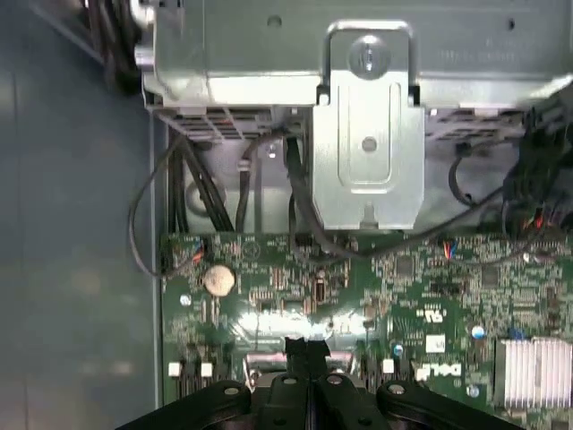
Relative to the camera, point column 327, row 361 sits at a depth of 14.4 centimetres.
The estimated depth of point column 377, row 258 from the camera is 23.8 centimetres.
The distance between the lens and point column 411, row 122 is 15.2 centimetres.
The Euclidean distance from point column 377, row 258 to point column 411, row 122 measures 11.0 centimetres.
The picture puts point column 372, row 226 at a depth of 15.4 centimetres.
